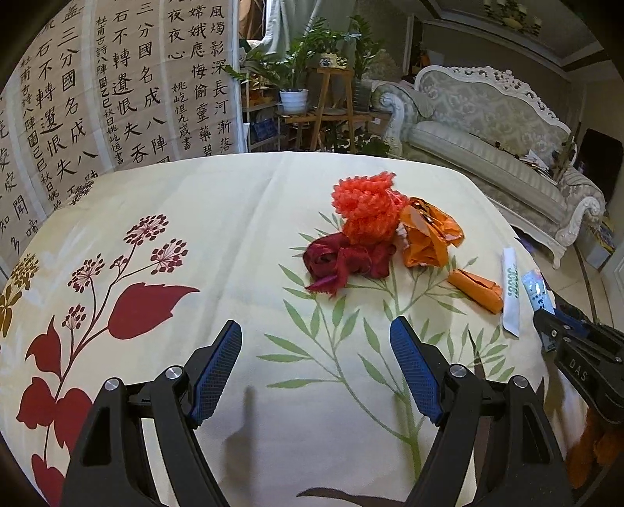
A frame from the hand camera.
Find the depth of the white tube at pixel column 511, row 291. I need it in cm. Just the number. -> 15.6
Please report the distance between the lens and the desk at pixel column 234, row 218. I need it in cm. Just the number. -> 22.3
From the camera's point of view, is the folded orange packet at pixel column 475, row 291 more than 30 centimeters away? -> No.
